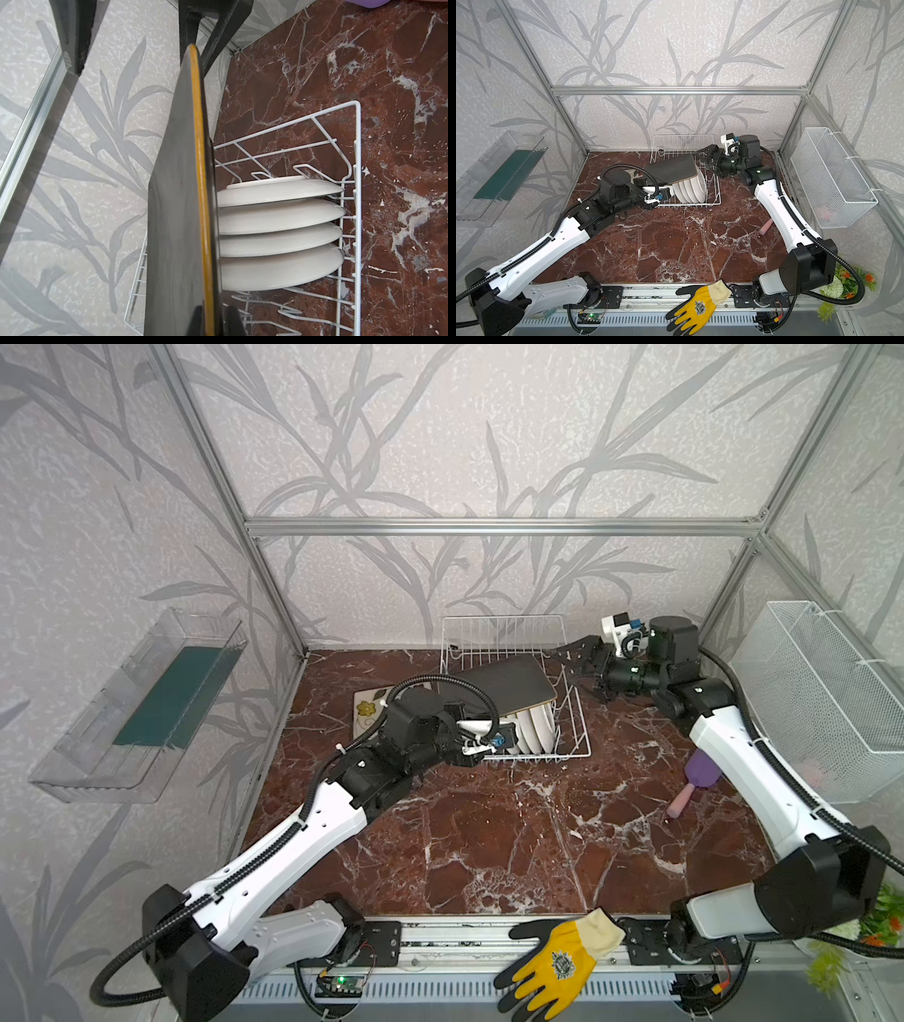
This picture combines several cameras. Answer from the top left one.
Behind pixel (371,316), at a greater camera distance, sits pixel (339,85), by 15.5cm.
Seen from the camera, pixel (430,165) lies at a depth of 32.2cm.
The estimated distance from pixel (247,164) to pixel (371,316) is 33.9cm.
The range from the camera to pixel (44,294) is 45.7cm.
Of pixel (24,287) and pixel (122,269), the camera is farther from pixel (122,269).
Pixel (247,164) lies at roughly 57.1cm from the camera.
